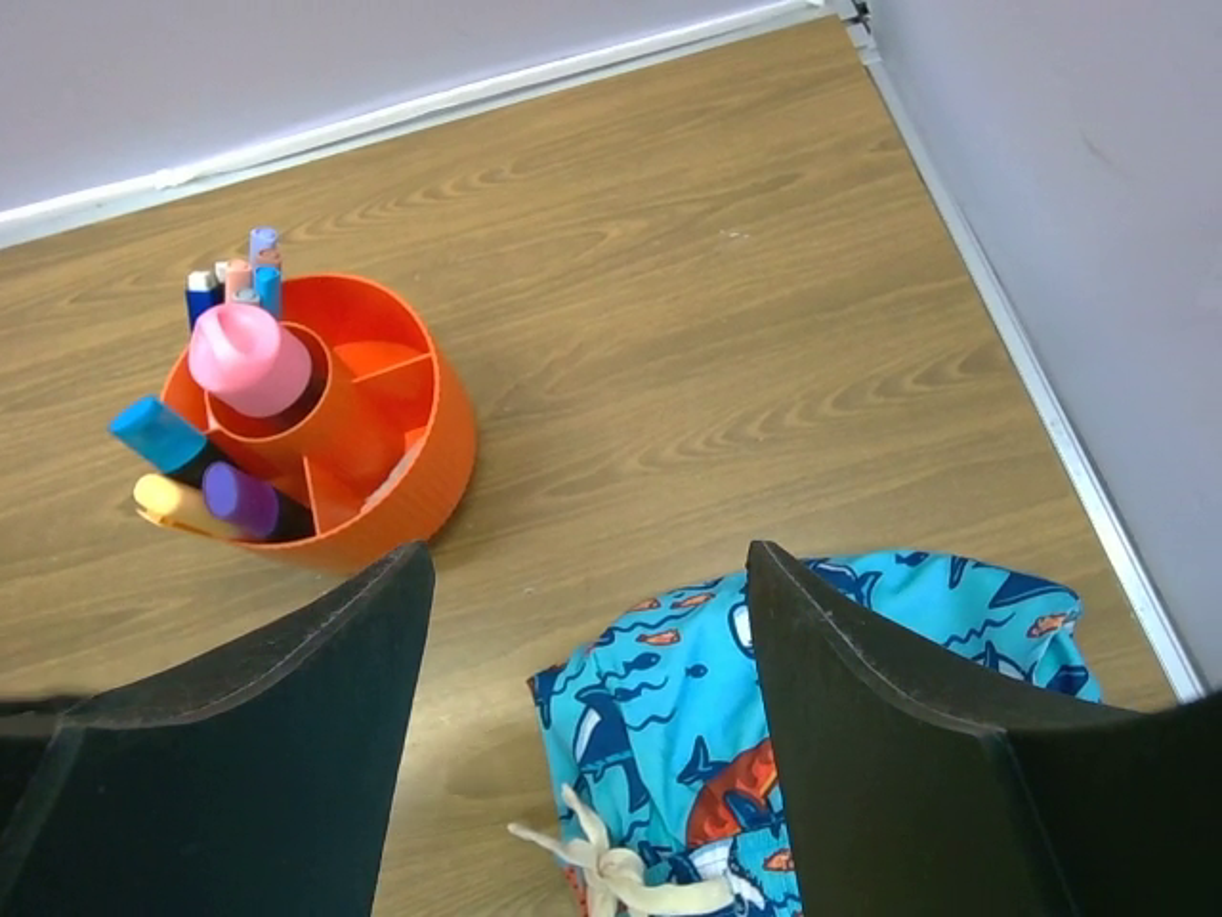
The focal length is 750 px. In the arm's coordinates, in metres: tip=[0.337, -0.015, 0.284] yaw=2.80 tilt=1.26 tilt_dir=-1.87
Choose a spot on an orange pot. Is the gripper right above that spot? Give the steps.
Orange pot: at (424, 455)
Going straight down, the gripper lands at: (666, 682)
Offset right in the picture ≈ -0.110 m
Offset up in the picture ≈ 0.102 m
Picture right, in the arm's axes = (cos(yaw), sin(yaw)) = (cos(2.80), sin(2.80)) = (-0.942, 0.335)
Picture up, in the arm's axes = (-sin(yaw), cos(yaw)) = (-0.335, -0.942)
Move = offset right * picture right + offset up * picture up = -0.110 * (-0.942, 0.335) + 0.102 * (-0.335, -0.942) = (0.069, -0.133) m
Goal = tip + move = (0.337, -0.015) + (0.069, -0.133) = (0.406, -0.148) m
Distance to move = sqrt(0.069^2 + (-0.133)^2) = 0.150 m
Lined up (within 0.02 m)? 0.150 >= 0.02, so no
